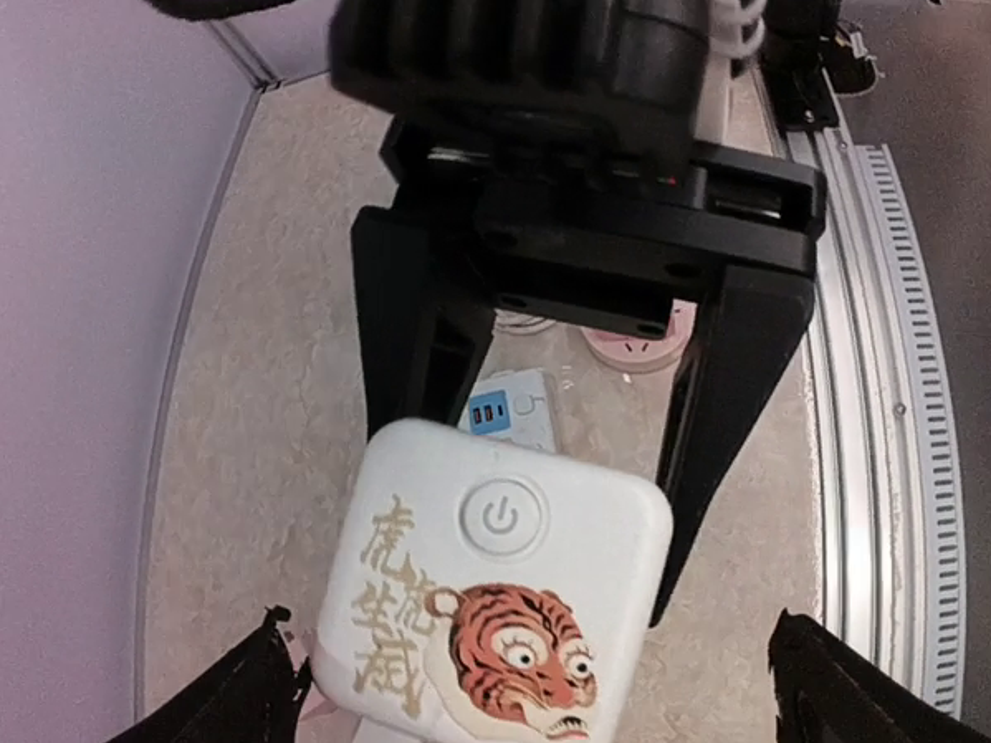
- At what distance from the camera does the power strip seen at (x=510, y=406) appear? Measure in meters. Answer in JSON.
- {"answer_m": 0.481}
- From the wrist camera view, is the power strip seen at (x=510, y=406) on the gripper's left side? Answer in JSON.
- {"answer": true}
